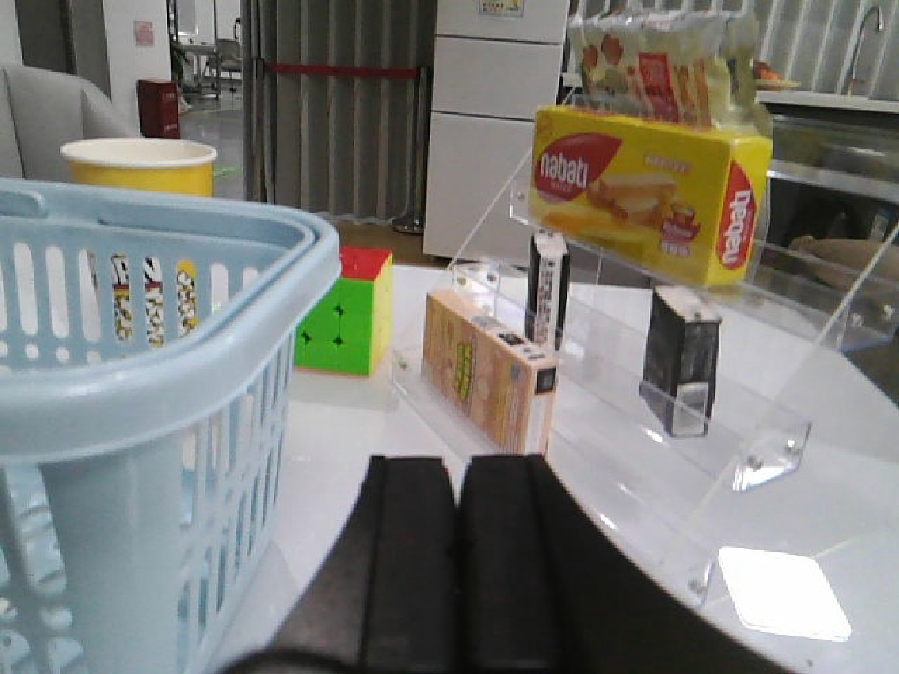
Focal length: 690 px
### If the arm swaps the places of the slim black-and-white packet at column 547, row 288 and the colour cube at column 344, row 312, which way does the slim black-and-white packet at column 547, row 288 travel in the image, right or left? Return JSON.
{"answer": "left"}

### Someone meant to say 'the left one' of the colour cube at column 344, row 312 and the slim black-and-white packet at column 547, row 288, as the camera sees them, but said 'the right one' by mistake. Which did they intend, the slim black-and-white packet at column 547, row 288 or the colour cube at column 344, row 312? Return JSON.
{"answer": "the colour cube"}

